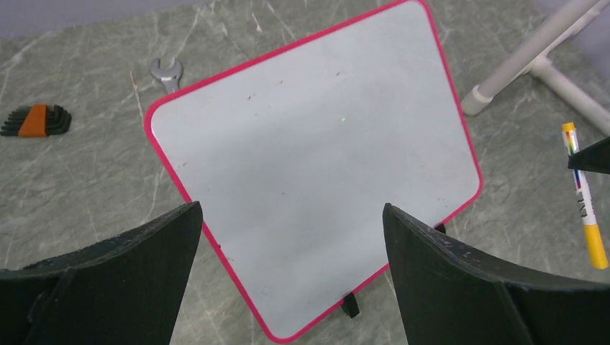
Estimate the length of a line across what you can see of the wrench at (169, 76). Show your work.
Actual size ≈ 4.1 cm
Edge pixels: (153, 76), (180, 76)
Size in the image = 180 - 153 = 27 px
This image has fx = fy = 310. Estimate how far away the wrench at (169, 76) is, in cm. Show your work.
Depth = focal length × actual size / size in the image = 310 × 4.1 / 27 = 47.1 cm
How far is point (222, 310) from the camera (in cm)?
36.1
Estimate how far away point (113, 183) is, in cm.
40.5
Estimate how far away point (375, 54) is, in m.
0.35
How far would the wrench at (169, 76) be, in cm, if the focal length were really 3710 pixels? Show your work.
Depth = focal length × actual size / size in the image = 3710 × 4.1 / 27 = 563.4 cm
